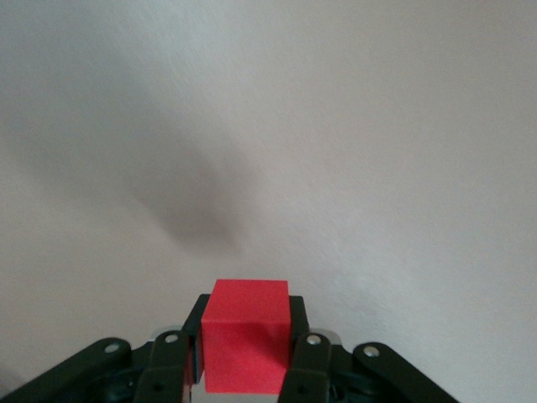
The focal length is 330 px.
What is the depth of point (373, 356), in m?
0.106
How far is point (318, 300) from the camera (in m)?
0.237
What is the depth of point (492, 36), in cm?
21.4
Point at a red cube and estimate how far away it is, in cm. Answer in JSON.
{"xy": [247, 316], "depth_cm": 13.0}
